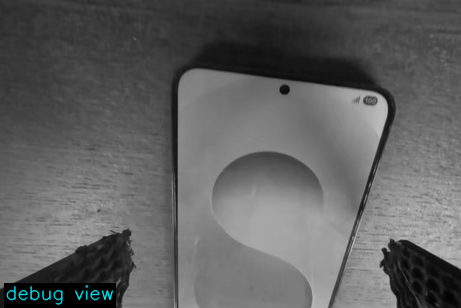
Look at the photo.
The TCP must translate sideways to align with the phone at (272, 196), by 4 millimetres right.
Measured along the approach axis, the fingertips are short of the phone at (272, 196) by 17 millimetres.
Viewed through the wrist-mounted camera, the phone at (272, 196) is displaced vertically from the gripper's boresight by 11 millimetres up.
